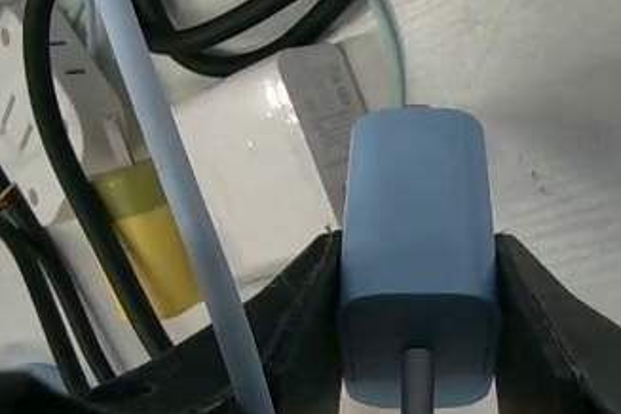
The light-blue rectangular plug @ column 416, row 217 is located 0.7 in from the end effector's fingertips.
